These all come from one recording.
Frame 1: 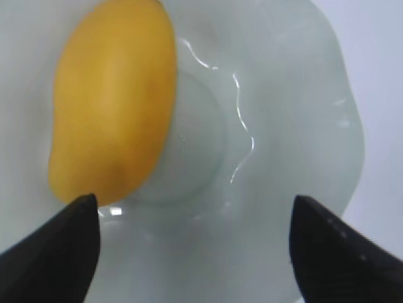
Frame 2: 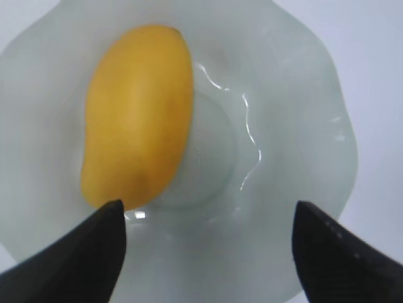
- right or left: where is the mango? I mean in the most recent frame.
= left
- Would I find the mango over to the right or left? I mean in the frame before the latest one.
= left
